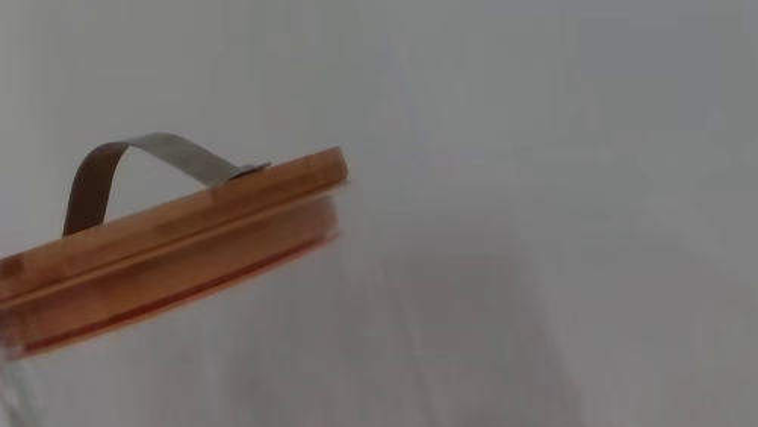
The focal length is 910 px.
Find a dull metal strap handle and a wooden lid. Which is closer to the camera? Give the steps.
Dull metal strap handle: pixel (85, 203), depth ≈ 36.1 cm
Wooden lid: pixel (106, 276), depth ≈ 28.5 cm
Comparison: 28.5 < 36.1
Answer: wooden lid
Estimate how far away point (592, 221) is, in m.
0.425
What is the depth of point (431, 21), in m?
0.449
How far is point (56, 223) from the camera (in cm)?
56.4
